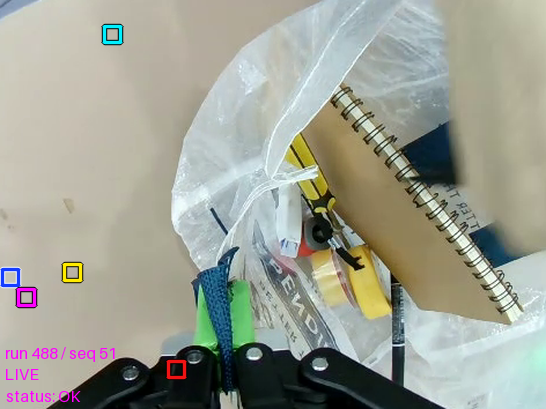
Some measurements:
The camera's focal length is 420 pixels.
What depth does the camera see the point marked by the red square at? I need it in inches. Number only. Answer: 3.9
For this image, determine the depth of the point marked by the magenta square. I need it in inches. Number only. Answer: 11.8
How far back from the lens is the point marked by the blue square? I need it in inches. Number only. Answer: 11.7
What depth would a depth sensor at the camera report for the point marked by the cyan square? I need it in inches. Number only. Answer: 13.1
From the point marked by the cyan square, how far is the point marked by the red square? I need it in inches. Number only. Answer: 12.8
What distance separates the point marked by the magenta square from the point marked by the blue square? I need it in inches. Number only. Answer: 0.8
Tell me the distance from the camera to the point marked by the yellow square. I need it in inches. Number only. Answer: 12.3
